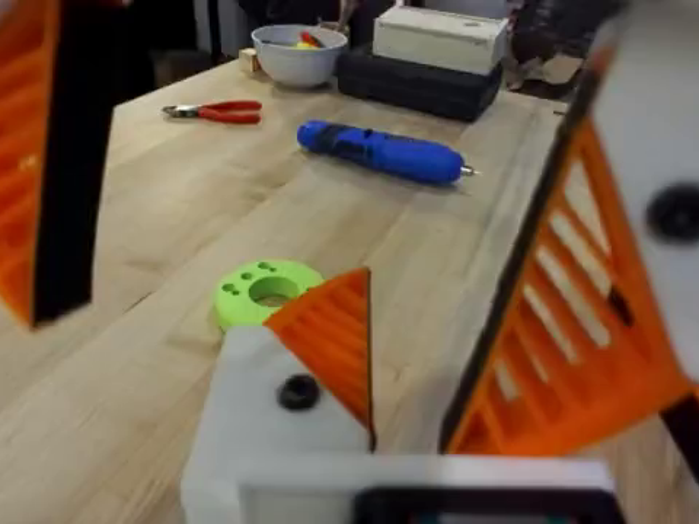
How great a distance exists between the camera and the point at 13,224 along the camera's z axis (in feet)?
0.47

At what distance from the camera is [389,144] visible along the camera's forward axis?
24.02 inches

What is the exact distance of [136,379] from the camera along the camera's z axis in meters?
0.36

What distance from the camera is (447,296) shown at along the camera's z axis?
0.45 m

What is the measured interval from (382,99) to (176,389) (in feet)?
1.99

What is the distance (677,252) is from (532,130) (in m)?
0.74

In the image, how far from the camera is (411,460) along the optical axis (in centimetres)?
8.9

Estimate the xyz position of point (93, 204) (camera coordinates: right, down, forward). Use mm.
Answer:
(-72, -16, 151)

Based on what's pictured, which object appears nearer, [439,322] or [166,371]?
[166,371]

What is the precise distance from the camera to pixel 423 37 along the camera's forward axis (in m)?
0.79

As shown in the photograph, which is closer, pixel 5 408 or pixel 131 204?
pixel 5 408

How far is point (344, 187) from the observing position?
60.0cm

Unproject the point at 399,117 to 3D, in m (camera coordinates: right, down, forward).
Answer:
(0.075, -0.216, 0.792)

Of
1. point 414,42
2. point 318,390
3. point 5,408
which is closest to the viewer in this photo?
point 318,390

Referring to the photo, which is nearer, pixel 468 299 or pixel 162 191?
pixel 468 299

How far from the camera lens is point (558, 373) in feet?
0.42

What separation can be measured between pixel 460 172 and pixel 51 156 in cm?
51.1

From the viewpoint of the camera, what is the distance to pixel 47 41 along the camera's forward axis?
0.12m

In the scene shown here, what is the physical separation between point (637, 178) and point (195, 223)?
0.47 m

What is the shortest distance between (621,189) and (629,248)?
0.042 ft

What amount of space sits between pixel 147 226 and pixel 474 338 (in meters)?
0.32

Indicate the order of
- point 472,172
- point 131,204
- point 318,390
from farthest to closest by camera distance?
point 472,172 > point 131,204 > point 318,390

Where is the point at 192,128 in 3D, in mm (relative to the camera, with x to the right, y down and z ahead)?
(-206, -176, 707)
